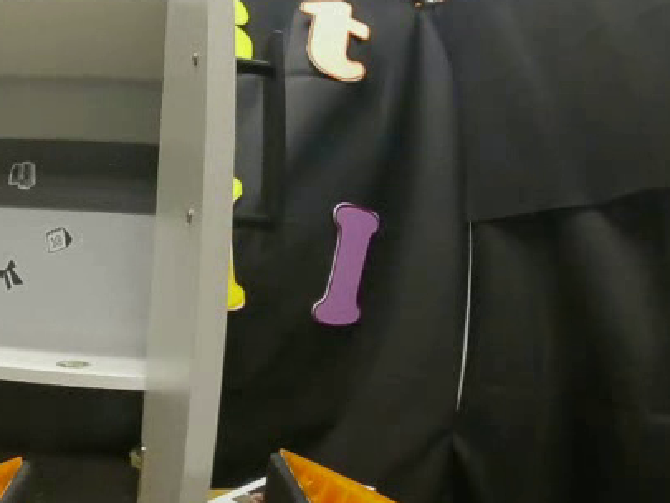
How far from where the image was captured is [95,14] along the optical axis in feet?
1.719

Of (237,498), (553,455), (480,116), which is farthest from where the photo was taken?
(480,116)

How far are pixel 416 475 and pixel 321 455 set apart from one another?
0.306 m

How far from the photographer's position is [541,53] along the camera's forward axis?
119.7 cm

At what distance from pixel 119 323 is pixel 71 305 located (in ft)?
0.270

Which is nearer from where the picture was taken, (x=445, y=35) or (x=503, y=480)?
(x=503, y=480)

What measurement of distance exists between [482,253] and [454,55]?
0.666 m

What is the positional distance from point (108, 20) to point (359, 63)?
83.2cm

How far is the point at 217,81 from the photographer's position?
23.4cm

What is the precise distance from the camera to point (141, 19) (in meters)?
0.552

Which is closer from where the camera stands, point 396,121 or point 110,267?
point 110,267

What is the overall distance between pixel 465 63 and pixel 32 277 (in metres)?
1.315

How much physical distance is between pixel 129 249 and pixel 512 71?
1.111 meters

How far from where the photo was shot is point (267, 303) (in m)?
1.074

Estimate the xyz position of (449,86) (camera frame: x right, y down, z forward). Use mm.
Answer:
(364, -522, 1440)

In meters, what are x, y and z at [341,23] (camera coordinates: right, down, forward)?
(0.064, -0.662, 1.265)

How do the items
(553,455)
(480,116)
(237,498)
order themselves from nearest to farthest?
(237,498) → (553,455) → (480,116)

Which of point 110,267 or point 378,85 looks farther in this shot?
point 378,85

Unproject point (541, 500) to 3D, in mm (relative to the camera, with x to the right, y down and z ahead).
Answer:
(550, 620, 1039)

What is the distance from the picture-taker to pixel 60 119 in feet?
2.410

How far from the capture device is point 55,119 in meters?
0.732

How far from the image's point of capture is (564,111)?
114.7 cm

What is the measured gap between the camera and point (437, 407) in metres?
1.315
